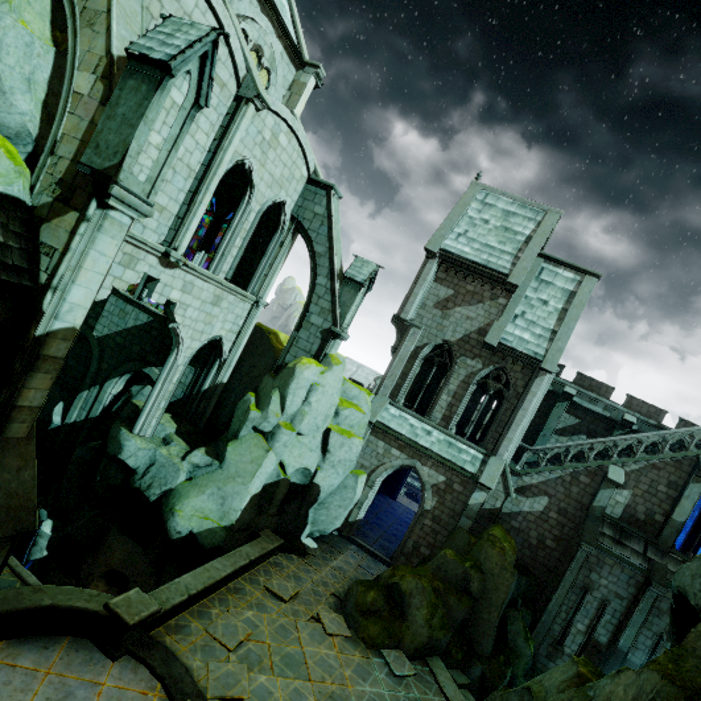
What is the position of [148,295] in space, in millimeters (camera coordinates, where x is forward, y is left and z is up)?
(15663, 7159, 1920)

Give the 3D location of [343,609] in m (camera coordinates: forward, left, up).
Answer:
(15.49, 0.24, -9.87)

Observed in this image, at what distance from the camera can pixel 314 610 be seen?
48.6ft

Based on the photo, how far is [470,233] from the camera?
23875 millimetres

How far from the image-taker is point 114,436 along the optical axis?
60.0ft

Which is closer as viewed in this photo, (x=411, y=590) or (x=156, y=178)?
(x=156, y=178)

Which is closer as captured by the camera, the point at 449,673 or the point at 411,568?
the point at 449,673

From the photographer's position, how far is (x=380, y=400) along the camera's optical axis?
2295 cm

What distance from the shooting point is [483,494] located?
65.5ft

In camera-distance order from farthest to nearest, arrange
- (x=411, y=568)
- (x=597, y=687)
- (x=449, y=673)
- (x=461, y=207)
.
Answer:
1. (x=461, y=207)
2. (x=411, y=568)
3. (x=449, y=673)
4. (x=597, y=687)

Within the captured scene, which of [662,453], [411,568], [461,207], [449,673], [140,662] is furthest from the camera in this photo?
[461,207]

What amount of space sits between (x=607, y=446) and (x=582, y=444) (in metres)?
1.15

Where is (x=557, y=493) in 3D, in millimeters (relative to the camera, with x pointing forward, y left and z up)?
(20423, -10524, -7250)

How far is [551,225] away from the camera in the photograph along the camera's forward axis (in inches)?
922

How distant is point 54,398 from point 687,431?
3238 cm

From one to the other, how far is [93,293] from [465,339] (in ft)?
58.7

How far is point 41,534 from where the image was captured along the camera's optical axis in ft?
65.0

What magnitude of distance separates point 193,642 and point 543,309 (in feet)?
69.1

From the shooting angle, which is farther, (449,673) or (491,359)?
(491,359)

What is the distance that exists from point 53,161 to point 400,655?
17015 mm

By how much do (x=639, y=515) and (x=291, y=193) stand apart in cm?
2253

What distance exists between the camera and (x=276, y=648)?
12172 mm

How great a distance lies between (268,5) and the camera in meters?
19.1
